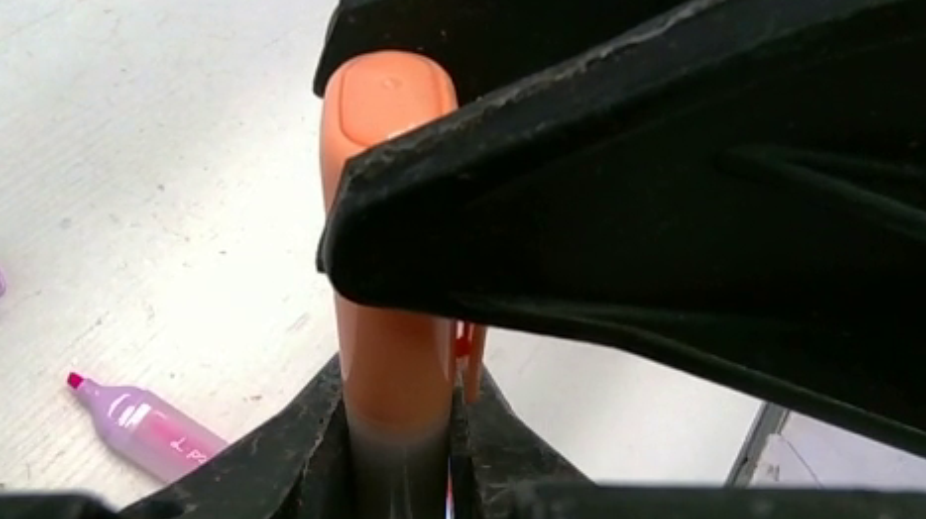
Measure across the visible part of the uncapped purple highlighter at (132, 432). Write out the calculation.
Actual size ≈ 2.4 cm
Edges: (118, 454), (155, 397)
Size in the image = √((155 − 118)² + (454 − 397)²) = 68 px
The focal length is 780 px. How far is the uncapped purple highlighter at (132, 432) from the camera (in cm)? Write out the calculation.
Depth = focal length × actual size ÷ size in the image = 780 × 2.4 ÷ 68 = 27.5 cm
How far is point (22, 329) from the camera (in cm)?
29.0
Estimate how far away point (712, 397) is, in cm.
40.6
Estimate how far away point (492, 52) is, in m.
0.088
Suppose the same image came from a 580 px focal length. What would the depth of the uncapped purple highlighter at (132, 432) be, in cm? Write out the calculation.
Depth = focal length × actual size ÷ size in the image = 580 × 2.4 ÷ 68 = 20.5 cm
